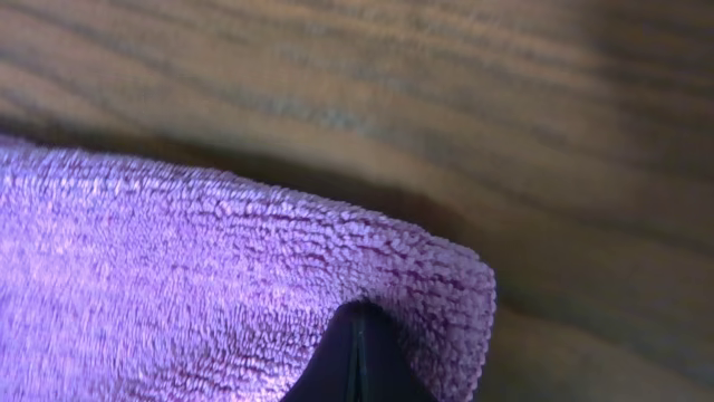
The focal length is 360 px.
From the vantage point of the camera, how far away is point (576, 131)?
9.0 centimetres

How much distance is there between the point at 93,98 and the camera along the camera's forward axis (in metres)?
0.114

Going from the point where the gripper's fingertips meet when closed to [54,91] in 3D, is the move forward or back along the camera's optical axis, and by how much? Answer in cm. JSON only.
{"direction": "forward", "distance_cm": 2.2}

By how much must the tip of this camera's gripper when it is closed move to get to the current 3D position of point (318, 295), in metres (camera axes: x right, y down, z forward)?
(-0.009, -0.009, 0.001)

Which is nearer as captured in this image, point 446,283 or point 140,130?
point 446,283

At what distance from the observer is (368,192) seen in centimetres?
9.9

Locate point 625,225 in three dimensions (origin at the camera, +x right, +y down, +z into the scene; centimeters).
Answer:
(6.7, 0.6, 8.8)

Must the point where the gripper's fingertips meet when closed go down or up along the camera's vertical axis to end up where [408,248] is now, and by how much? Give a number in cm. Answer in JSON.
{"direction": "up", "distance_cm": 2.3}

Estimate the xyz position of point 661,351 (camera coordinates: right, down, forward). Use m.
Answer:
(0.074, 0.037, 0.086)

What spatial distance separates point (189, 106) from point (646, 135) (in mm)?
123

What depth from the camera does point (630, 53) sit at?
8.8 centimetres

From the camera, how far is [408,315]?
0.091 metres

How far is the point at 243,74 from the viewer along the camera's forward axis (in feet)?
0.346

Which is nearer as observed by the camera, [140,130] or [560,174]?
[560,174]

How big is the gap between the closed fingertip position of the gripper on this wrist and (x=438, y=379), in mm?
25

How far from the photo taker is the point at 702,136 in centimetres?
8.5

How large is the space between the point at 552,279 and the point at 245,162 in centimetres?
8.8

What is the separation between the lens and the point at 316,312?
0.097 m

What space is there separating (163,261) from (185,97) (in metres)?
0.049

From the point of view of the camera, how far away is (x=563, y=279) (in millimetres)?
90

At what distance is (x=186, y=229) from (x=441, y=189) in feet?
0.229

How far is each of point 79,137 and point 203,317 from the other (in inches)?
2.79

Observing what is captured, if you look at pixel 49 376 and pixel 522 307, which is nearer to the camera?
pixel 522 307

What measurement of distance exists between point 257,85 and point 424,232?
2.49 inches

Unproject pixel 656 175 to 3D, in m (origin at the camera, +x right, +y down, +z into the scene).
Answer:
(0.073, -0.006, 0.087)
